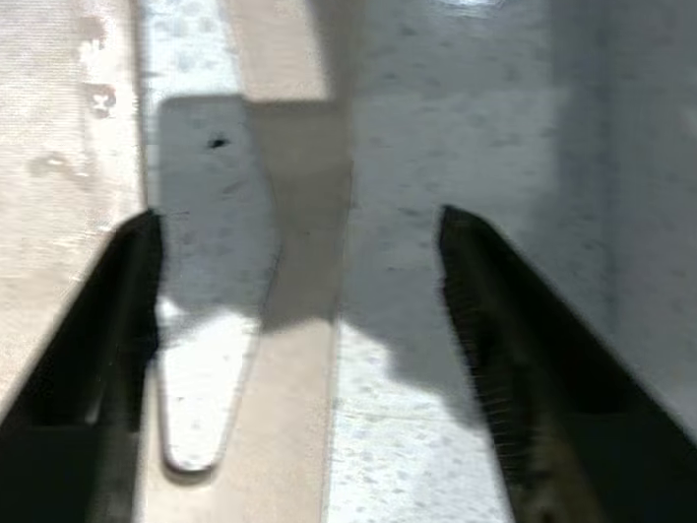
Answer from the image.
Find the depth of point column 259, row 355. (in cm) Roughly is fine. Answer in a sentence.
Looking through the camera, point column 259, row 355 is about 18 cm away.

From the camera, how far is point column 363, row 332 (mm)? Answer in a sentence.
Looking through the camera, point column 363, row 332 is about 183 mm away.

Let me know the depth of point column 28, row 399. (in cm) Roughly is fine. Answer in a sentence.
Along the camera's viewing axis, point column 28, row 399 is 7 cm out.

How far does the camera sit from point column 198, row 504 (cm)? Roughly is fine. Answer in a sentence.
Point column 198, row 504 sits 20 cm from the camera.

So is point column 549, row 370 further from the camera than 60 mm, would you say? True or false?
True.

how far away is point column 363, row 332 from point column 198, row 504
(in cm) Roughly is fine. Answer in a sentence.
Measured in 3D, the distance from point column 198, row 504 to point column 363, row 332 is 8 cm.

